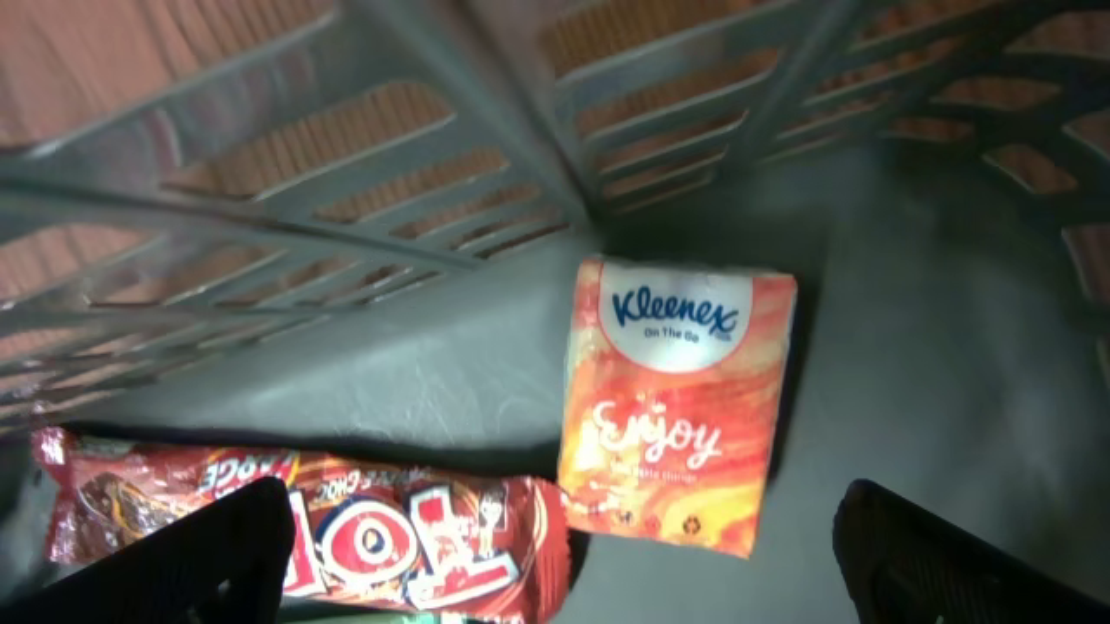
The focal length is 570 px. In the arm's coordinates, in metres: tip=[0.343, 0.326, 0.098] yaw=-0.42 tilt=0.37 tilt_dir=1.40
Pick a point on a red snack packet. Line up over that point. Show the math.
Red snack packet: pixel (422, 539)
Where the gripper would land: (573, 425)
Offset right in the picture ≈ -0.044 m
Offset up in the picture ≈ -0.039 m
Picture right, in the arm's axes = (cos(yaw), sin(yaw)) = (cos(-0.42), sin(-0.42)) = (0.913, -0.408)
Picture up, in the arm's axes = (-sin(yaw), cos(yaw)) = (0.408, 0.913)
Move = offset right × picture right + offset up × picture up = -0.044 × (0.913, -0.408) + (-0.039) × (0.408, 0.913) = (-0.056, -0.018) m
New position = tip + move = (0.343, 0.326) + (-0.056, -0.018) = (0.287, 0.308) m
Distance to move = √((-0.056)² + (-0.018)²) = 0.059 m
Lined up to begin with (within 0.02 m)? 0.059 ≥ 0.02, so no
